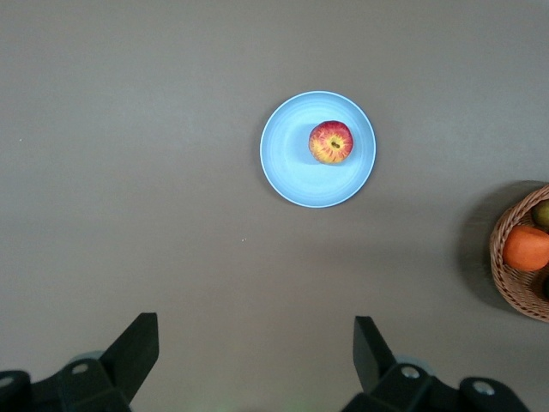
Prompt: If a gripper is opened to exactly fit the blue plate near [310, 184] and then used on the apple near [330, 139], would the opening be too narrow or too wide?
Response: Too wide

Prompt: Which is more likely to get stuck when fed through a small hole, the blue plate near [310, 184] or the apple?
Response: The blue plate

